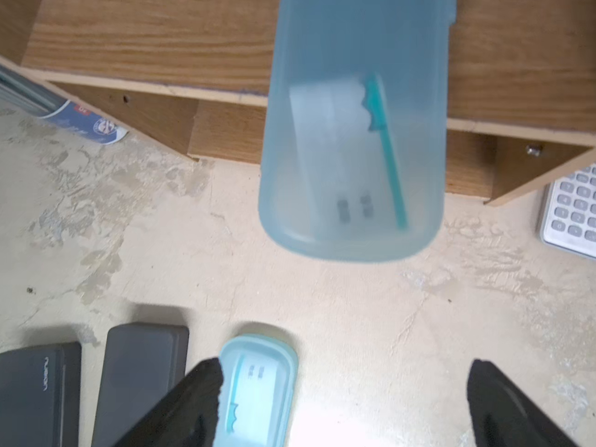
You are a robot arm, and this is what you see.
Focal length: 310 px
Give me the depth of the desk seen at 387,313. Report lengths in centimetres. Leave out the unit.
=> 29.3
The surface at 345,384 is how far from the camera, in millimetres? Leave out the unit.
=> 296
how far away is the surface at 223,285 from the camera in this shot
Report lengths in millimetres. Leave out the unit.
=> 339
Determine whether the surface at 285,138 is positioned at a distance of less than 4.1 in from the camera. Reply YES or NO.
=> NO.
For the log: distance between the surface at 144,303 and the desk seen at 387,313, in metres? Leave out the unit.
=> 0.253
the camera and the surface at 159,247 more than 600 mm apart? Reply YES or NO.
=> NO.
